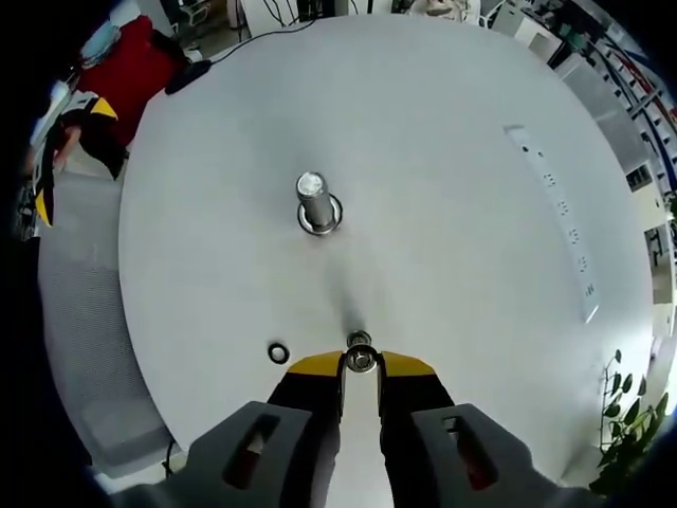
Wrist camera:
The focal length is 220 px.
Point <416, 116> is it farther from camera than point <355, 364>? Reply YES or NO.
YES
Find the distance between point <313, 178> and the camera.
Estimated at 12.4 centimetres.
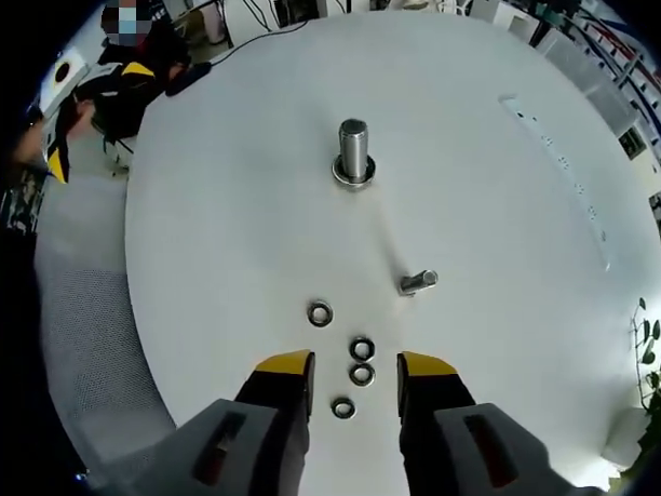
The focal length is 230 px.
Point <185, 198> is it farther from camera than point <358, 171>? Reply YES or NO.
YES
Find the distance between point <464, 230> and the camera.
Estimated at 17.0 centimetres.
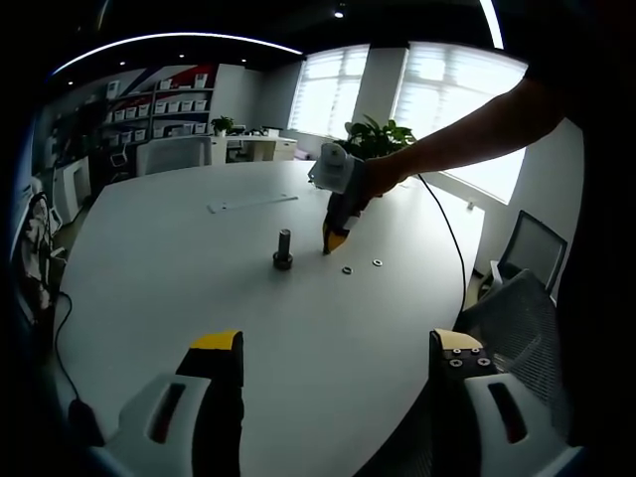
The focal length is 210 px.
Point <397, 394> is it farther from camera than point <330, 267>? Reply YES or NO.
NO
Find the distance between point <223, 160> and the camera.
Estimated at 229.0 centimetres.
